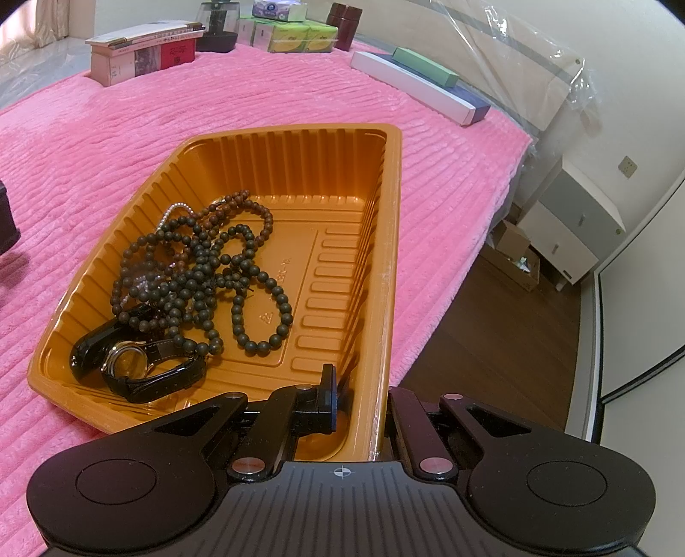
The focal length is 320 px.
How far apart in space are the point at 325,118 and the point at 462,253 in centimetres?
30.9

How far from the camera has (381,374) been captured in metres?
0.105

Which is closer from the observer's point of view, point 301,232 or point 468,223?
point 301,232

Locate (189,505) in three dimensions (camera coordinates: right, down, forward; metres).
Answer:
(-0.026, 0.036, 0.042)

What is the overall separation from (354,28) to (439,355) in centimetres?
113.8

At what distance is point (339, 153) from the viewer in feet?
0.772

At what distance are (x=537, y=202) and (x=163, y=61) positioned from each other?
1.406m

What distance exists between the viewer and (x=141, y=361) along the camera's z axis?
0.526 feet

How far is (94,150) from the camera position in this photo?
29.0 cm

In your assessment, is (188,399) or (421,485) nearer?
(421,485)

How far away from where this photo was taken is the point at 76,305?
0.468 ft

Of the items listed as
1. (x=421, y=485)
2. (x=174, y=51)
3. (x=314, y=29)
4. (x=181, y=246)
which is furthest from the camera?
(x=314, y=29)

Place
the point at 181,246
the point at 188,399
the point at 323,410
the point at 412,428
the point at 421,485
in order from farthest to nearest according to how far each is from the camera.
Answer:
the point at 181,246, the point at 188,399, the point at 323,410, the point at 412,428, the point at 421,485

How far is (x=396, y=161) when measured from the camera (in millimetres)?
184

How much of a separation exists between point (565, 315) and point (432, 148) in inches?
46.83

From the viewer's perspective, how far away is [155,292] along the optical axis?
0.575 feet

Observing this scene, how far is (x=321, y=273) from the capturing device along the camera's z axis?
0.718ft

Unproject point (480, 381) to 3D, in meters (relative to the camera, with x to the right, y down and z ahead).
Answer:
(0.429, 0.263, 0.901)

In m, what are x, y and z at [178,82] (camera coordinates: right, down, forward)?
(-0.309, -0.406, 0.446)

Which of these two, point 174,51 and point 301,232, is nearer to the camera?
point 301,232

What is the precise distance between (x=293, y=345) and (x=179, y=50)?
725 millimetres

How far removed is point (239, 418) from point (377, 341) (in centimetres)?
5.4

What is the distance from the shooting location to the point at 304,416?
0.091 metres
